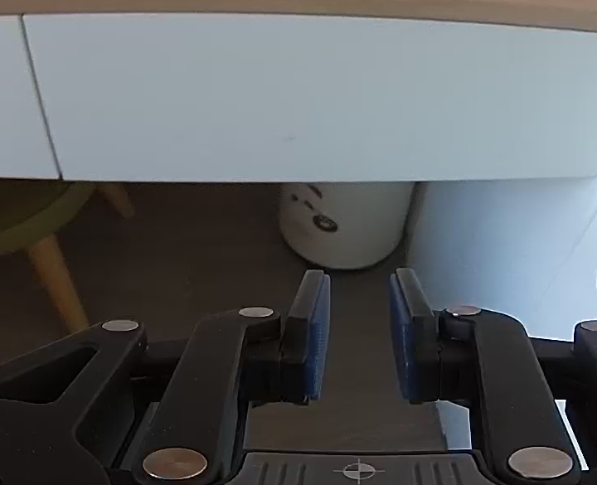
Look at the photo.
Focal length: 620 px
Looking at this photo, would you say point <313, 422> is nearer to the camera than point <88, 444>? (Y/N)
N.

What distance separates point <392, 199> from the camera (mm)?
912 mm.

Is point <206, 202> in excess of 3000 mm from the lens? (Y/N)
N.

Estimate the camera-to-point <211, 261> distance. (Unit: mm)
1131 mm.

